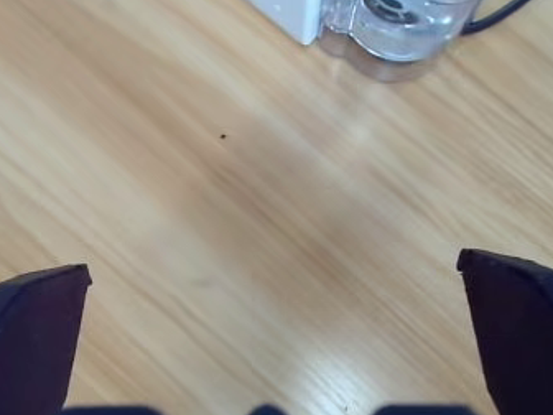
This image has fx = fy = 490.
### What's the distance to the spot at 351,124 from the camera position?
about 0.314 m

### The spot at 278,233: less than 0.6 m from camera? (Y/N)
Y

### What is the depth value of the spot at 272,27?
about 0.328 m

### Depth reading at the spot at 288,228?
about 0.300 m

